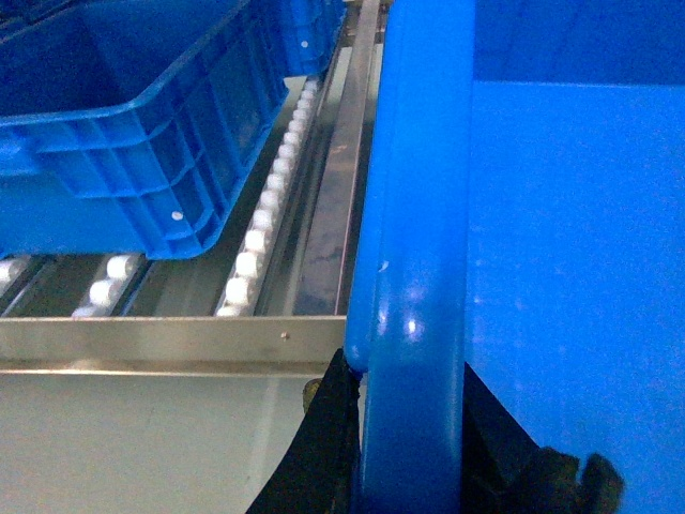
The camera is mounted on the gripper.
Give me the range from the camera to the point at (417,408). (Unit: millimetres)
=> 68 mm
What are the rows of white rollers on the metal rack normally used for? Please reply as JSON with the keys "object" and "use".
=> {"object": "rows of white rollers", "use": "letting crates or boxes slide easily along the rack"}
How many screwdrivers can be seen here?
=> None
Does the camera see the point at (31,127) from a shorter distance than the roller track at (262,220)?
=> yes
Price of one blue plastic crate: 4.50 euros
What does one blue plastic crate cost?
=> 4.50 euros
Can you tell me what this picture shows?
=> A close-up from a gripper camera shows a large blue plastic surface with a rounded rim, beside a metal rack with white rollers and blue plastic crates over a grey floor.
